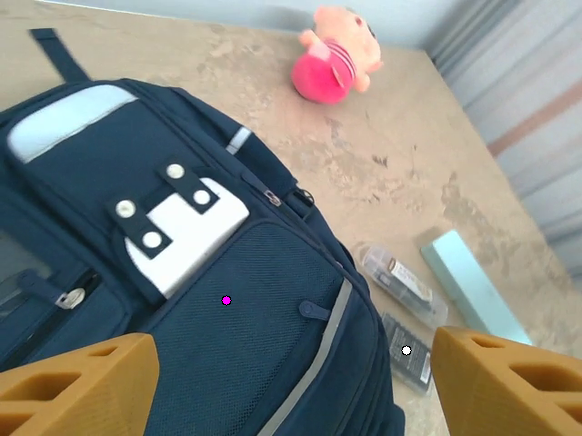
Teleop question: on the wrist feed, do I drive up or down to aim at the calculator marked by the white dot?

down

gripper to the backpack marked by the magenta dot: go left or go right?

left

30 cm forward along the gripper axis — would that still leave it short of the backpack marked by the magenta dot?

No

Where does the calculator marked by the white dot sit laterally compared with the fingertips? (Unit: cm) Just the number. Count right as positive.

13.2

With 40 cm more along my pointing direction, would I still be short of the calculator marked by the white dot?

No

